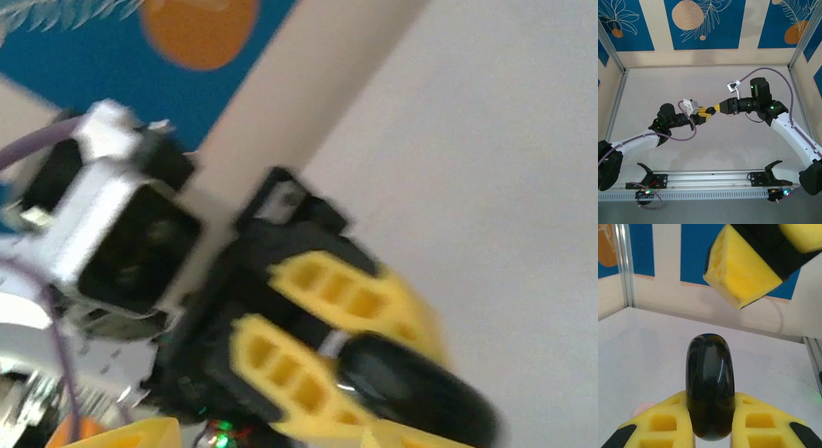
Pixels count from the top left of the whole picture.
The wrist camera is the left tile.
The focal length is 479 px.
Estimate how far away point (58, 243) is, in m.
0.144
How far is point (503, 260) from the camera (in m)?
0.400
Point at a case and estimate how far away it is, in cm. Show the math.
Location: (419, 391)
Edges: (337, 354), (498, 434)
Size in pixels = √((498 − 337)² + (434 − 354)²) = 180 px
Real size ≈ 4.6 cm
Depth = focal length × real size / size in pixels = 479 × 4.6 / 180 = 12.2 cm
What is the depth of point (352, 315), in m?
0.154
